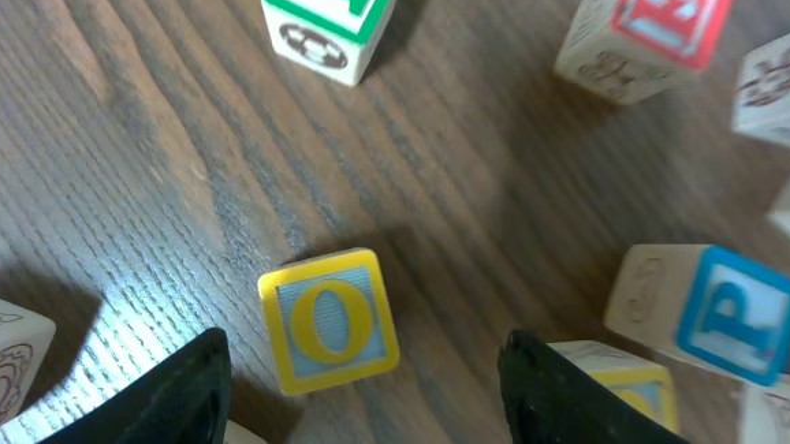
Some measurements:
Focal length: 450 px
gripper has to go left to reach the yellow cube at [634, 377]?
No

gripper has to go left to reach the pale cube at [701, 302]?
No

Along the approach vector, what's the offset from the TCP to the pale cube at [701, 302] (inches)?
0.8

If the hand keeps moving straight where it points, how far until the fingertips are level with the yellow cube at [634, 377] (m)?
0.009

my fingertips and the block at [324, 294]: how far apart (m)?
0.018

